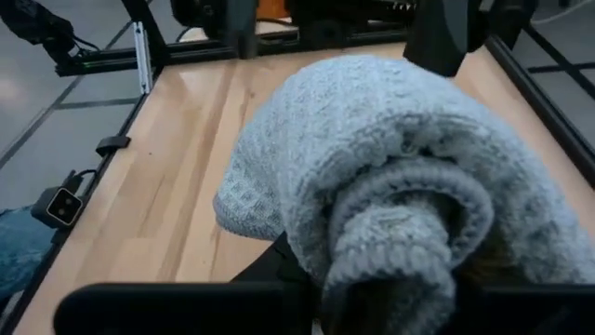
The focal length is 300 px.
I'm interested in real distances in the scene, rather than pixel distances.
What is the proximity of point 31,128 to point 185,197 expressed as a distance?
2.17 metres

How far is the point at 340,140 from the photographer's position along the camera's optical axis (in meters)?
0.07

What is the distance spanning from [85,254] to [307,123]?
459 mm

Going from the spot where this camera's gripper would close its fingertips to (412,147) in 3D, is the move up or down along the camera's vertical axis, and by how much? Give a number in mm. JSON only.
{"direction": "up", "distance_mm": 23}

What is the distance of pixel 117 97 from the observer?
205.4 centimetres

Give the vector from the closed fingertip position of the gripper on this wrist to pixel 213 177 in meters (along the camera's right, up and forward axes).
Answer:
(-0.144, 0.005, 0.362)

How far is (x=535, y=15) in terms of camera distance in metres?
2.18

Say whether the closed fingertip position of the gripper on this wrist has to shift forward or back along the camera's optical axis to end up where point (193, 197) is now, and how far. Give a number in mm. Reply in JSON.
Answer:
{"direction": "forward", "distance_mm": 341}

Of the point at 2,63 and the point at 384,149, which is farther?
the point at 2,63

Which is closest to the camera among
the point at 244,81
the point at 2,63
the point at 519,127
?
the point at 519,127

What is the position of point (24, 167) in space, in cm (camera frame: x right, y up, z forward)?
(-156.0, 0.9, 169.4)

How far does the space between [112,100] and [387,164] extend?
238.7 centimetres

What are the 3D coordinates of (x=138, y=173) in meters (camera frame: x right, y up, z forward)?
(-0.267, -0.008, 0.497)

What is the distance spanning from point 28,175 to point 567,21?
11.594ft

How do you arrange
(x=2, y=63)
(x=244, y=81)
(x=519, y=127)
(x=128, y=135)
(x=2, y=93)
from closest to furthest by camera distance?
(x=519, y=127)
(x=128, y=135)
(x=244, y=81)
(x=2, y=93)
(x=2, y=63)

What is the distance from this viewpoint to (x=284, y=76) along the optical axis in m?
0.63

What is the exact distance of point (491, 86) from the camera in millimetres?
530

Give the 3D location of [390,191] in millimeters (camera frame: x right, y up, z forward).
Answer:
(20, -5, 67)

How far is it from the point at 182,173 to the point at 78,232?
166 mm

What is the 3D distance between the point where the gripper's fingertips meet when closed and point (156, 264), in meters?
0.35

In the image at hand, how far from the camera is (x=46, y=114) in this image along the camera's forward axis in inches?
79.33

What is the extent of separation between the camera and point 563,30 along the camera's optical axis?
201.1 cm

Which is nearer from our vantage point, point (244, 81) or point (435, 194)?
point (435, 194)

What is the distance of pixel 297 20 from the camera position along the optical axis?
19.5 centimetres

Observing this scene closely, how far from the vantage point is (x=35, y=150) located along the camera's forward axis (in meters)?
1.78

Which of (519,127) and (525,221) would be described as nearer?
(525,221)

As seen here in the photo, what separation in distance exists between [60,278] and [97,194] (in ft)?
0.45
